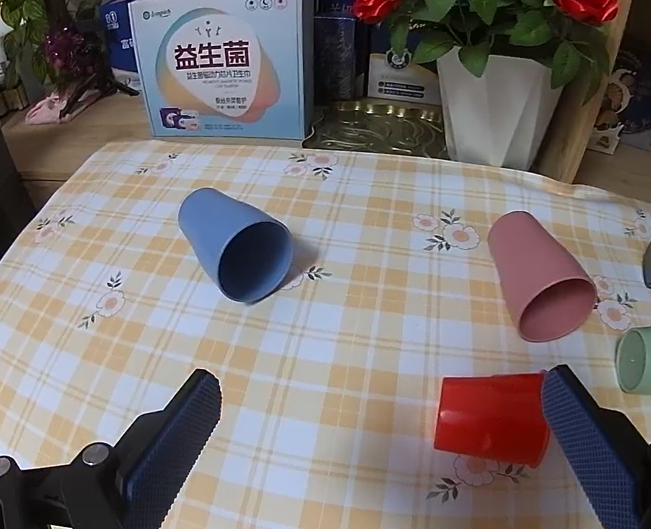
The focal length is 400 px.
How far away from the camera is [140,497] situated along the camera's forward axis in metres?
0.07

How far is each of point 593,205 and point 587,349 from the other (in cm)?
21.3

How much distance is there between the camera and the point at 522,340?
286mm

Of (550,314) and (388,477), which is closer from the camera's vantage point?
(388,477)

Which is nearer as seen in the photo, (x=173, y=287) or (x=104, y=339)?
(x=104, y=339)

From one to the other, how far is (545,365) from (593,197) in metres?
0.27

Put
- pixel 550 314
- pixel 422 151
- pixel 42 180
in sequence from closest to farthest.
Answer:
1. pixel 550 314
2. pixel 422 151
3. pixel 42 180

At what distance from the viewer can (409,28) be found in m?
0.34

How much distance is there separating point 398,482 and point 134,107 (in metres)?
0.79

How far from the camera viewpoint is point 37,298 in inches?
12.79

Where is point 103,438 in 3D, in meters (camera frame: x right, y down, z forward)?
(-0.163, 0.123, 0.236)

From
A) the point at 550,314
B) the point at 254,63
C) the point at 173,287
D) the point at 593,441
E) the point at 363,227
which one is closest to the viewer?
the point at 593,441

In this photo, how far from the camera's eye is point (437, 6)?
26.4cm

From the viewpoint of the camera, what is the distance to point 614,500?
0.187ft

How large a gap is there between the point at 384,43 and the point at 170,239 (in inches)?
18.65

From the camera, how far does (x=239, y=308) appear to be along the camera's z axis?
1.043ft

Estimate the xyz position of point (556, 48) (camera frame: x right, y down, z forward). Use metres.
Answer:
(0.207, -0.201, 0.283)

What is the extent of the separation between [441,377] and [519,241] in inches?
4.96

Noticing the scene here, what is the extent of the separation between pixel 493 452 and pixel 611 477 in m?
0.15

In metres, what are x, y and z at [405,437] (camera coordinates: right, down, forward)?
(0.050, 0.113, 0.239)

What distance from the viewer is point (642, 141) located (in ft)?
1.88

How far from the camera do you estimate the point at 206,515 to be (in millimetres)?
204
